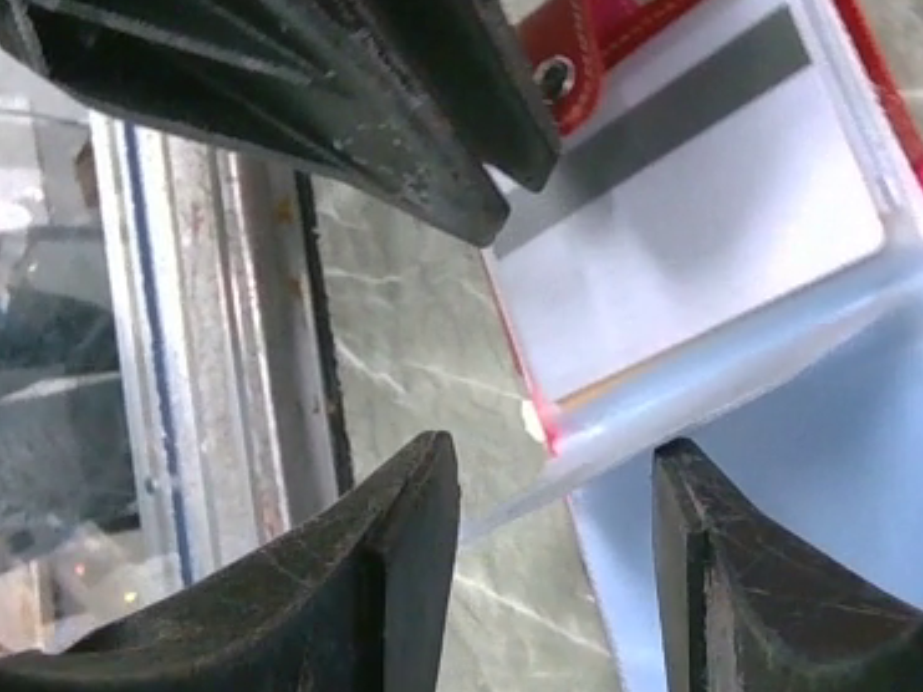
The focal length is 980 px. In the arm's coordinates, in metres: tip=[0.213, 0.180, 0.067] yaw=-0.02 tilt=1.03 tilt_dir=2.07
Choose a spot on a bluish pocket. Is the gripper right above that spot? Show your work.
Bluish pocket: pixel (871, 469)
Where the gripper would land: (744, 416)
Offset right in the picture ≈ 0.025 m
Offset up in the picture ≈ -0.007 m
Picture right, in the arm's axes = (cos(yaw), sin(yaw)) = (cos(-0.02), sin(-0.02)) = (1.000, -0.020)
Picture up, in the arm's axes = (-sin(yaw), cos(yaw)) = (0.020, 1.000)
Move = offset right · picture right + offset up · picture up = 0.025 · (1.000, -0.020) + (-0.007) · (0.020, 1.000) = (0.025, -0.007) m
New position = tip + move = (0.213, 0.180) + (0.025, -0.007) = (0.238, 0.173) m
Length of the move = √(0.025² + (-0.007)²) = 0.026 m
Lined up (within 0.02 m)? 0.026 ≥ 0.02, so no
